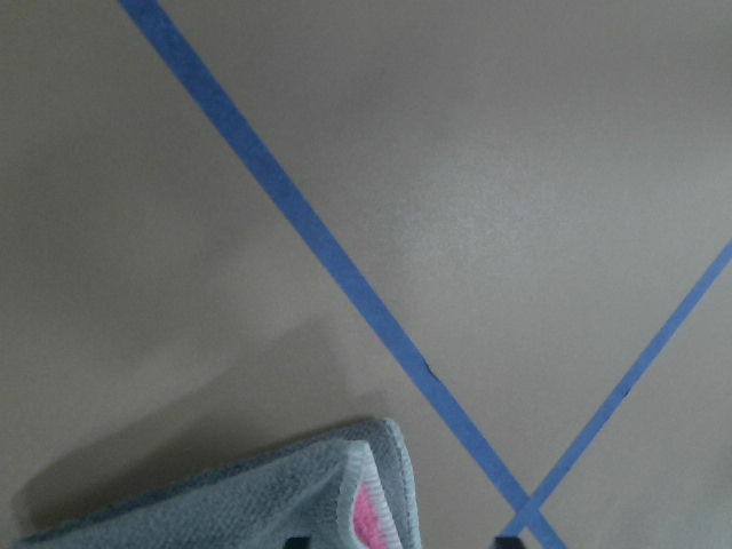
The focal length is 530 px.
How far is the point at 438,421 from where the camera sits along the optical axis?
0.764ft

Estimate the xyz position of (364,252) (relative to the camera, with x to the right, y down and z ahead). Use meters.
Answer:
(-0.001, -0.010, 0.209)

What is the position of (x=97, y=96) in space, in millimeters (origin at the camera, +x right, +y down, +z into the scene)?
(-83, -56, 165)

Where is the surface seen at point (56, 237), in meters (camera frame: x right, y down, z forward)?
(-0.096, -0.012, 0.164)

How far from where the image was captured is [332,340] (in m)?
0.207

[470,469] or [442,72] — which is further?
[470,469]

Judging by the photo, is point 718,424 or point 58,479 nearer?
point 58,479

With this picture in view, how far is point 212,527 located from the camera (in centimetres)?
16.9

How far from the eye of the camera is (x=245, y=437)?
19.6 centimetres

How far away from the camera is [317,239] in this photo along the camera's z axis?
0.657ft

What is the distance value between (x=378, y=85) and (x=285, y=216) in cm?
6.3

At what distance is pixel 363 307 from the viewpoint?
21.2cm

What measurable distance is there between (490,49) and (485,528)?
217 millimetres

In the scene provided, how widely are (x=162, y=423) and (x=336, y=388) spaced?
65 millimetres

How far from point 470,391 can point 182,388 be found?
124mm

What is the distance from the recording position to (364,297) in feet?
0.693

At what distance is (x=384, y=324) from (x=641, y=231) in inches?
6.06

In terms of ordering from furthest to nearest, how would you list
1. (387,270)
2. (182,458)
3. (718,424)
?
(718,424) → (387,270) → (182,458)

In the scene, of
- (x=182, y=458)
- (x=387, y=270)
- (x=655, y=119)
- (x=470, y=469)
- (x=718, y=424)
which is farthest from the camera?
(x=718, y=424)

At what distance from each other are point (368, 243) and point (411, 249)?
0.020 meters

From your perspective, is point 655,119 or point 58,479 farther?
point 655,119

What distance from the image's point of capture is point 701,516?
12.81 inches

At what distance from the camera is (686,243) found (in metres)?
0.293
